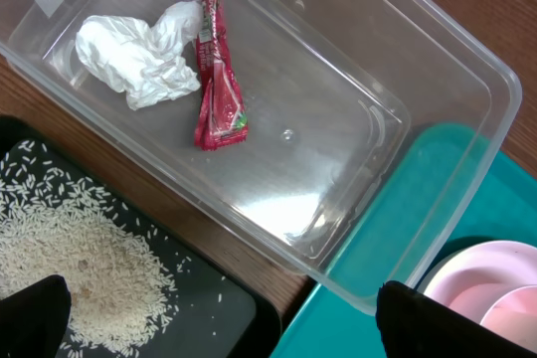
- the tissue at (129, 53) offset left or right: 0.065 metres to the left
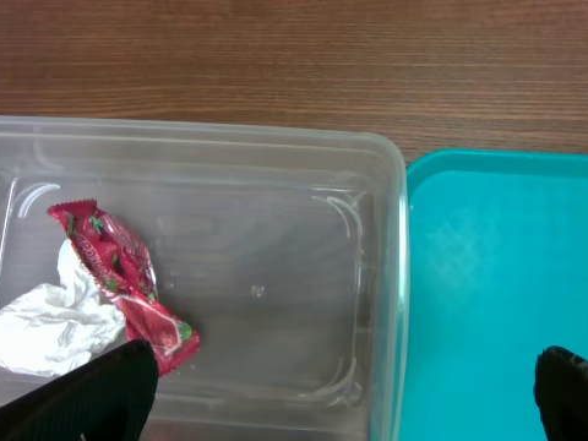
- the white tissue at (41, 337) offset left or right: 0.194 metres to the left
